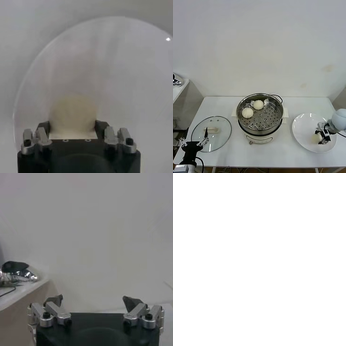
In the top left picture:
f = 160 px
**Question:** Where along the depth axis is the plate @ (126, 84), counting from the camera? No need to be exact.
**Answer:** I'd estimate 27 cm.

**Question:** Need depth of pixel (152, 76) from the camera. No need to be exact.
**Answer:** Roughly 28 cm from the viewpoint.

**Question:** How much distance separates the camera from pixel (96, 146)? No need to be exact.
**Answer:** Pixel (96, 146) sits about 16 cm away.

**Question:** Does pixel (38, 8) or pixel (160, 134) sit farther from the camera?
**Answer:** Pixel (160, 134) is deeper.

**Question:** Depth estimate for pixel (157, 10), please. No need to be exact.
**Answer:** 29 cm, roughly.

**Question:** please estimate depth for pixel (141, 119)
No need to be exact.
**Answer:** 28 cm or so.

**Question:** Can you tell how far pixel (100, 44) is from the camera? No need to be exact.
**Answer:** 25 cm.

